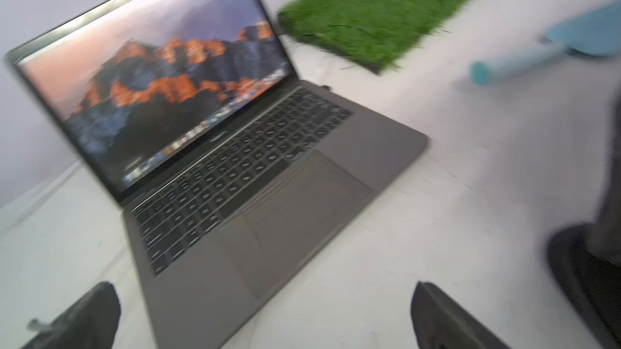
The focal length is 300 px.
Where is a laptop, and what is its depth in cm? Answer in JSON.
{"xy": [240, 162], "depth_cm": 36.6}
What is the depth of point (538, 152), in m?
0.262
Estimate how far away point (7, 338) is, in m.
0.304
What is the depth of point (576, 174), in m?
0.239
